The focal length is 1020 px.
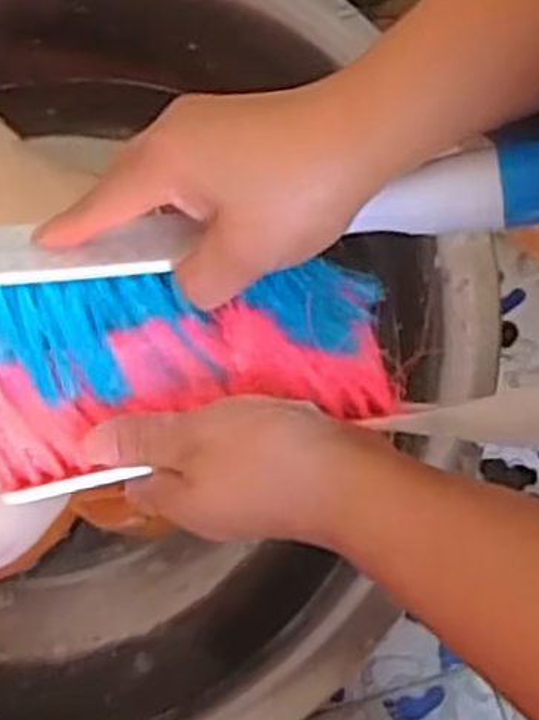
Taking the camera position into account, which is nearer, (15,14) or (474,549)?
(474,549)

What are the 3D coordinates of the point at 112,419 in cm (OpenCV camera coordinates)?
(-6.2, 2.3, 40.7)

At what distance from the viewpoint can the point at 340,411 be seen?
0.399 m

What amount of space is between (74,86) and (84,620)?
1.272ft

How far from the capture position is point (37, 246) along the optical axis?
1.338 feet

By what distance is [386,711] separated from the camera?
2.080 feet

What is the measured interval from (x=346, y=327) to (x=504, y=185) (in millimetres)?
86

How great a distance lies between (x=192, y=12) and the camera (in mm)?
696

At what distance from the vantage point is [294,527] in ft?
1.217

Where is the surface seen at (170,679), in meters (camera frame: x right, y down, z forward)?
(-0.056, 0.181, 0.590)

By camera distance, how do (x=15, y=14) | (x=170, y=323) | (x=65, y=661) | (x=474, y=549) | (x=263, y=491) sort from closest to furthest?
(x=474, y=549), (x=263, y=491), (x=170, y=323), (x=65, y=661), (x=15, y=14)

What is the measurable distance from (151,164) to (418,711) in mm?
413

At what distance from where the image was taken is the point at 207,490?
0.376 meters

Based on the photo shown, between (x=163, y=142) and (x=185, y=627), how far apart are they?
36.3 cm

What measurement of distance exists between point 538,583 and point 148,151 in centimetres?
19.7

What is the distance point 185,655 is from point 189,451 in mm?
268

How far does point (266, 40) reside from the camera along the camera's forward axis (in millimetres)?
681

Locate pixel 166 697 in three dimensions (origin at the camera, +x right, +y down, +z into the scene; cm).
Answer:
(-5.8, 18.9, 58.3)

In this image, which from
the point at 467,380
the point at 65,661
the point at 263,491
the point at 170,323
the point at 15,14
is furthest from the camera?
the point at 15,14

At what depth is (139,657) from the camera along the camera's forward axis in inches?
23.46

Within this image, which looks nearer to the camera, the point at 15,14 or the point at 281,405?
the point at 281,405

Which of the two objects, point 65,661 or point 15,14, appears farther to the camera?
point 15,14

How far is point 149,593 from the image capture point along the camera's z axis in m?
0.650
